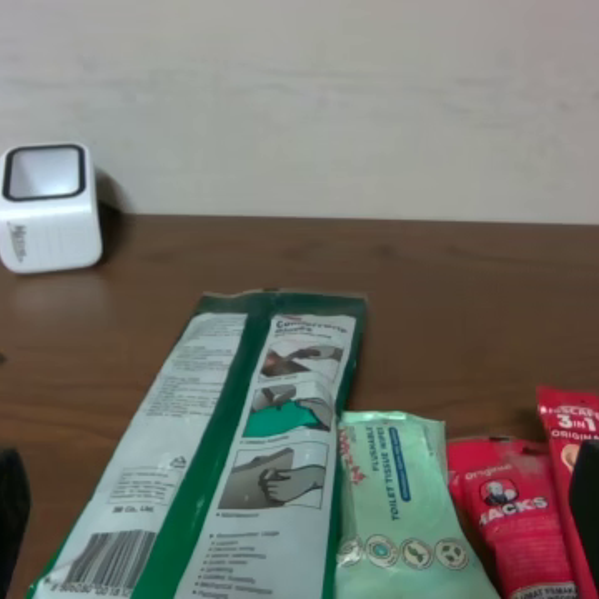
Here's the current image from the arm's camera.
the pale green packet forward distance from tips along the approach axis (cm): 9.2
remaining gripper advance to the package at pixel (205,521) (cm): 11.4
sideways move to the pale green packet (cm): right: 4.8
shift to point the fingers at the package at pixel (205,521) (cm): left: 4.1 / down: 12.9
